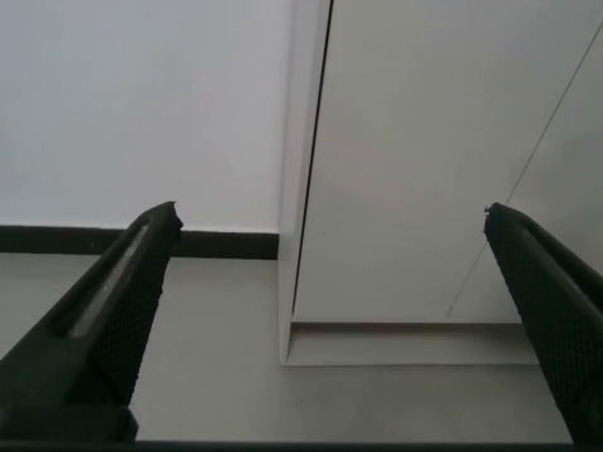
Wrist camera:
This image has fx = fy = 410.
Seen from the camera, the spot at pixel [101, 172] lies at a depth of 587 millimeters.
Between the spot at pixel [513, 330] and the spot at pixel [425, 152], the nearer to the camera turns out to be the spot at pixel [425, 152].
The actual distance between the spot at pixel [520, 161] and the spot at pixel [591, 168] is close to 69 millimeters.
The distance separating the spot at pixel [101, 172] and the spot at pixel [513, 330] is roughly 670 millimeters.
